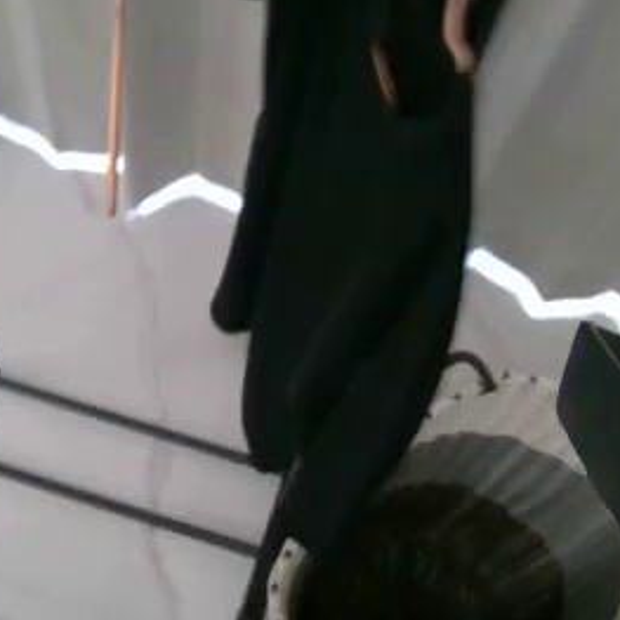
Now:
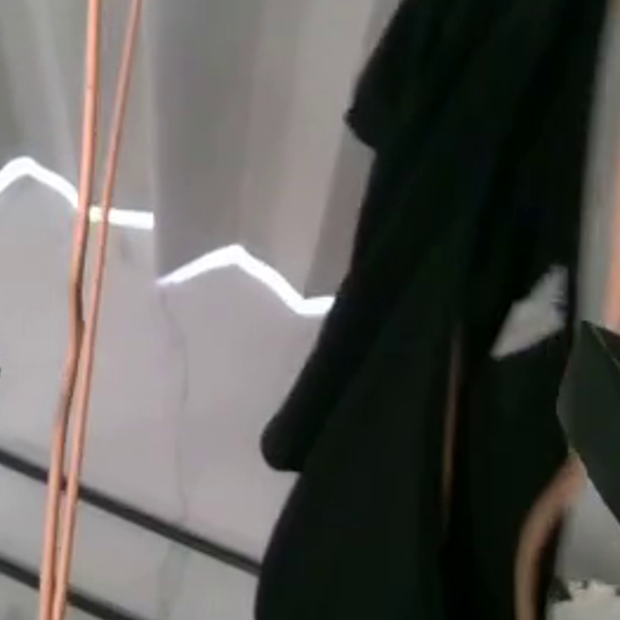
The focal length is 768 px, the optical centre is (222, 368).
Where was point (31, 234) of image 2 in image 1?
[5, 189]
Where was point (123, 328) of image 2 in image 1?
[96, 264]
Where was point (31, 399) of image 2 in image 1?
[17, 336]
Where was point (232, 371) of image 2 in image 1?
[197, 293]
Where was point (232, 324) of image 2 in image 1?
[193, 253]
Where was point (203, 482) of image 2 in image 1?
[181, 387]
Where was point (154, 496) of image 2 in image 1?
[137, 403]
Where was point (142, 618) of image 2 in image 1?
[136, 506]
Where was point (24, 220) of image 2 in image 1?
out of view
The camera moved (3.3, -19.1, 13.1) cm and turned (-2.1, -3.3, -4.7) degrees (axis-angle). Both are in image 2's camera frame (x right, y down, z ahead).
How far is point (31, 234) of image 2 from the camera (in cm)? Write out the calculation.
In image 1: (5, 189)
Lens distortion: small
With the camera's turn undone = (5, 189) rotated by (2.1, 3.3, 4.7) degrees = (67, 146)
Shift in y = 146 - 234 = -88 px
Pixels from centre = 146 - 368 = -222 px
Depth = (focal length × move down - pixels from centre × move ahead) / shift = (768 × (-19.1) - (-222) × 13.1) / (-88) = (-14668.8 - (-2908.2)) / (-88) = -11760.6 / (-88) = 133.6 cm
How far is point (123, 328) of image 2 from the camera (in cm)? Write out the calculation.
In image 1: (96, 264)
Lens distortion: small
With the camera's turn undone = (96, 264) rotated by (2.1, 3.3, 4.7) degrees = (150, 228)
Shift in y = 228 - 328 = -100 px
Pixels from centre = 228 - 368 = -140 px
Depth = (focal length × move down - pixels from centre × move ahead) / shift = (768 × (-19.1) - (-140) × 13.1) / (-100) = (-14668.8 - (-1834)) / (-100) = -12834.8 / (-100) = 128.3 cm
